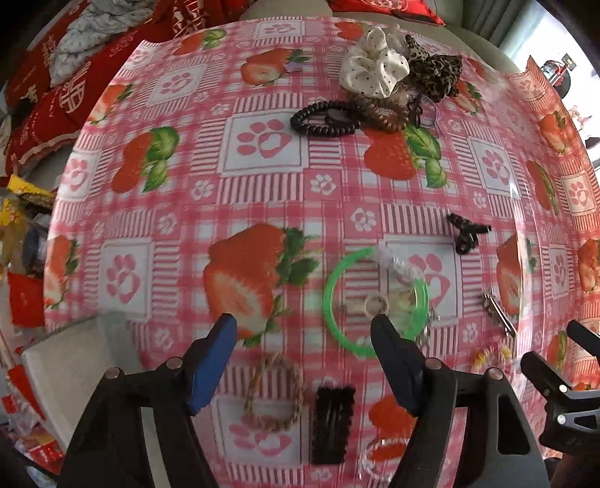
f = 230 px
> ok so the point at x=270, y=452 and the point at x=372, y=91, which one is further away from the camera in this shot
The point at x=372, y=91
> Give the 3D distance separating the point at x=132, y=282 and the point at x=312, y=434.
19.3 centimetres
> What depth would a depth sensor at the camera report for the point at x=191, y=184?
17.3 centimetres
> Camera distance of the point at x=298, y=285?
16.0 centimetres
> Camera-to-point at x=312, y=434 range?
14.0 centimetres
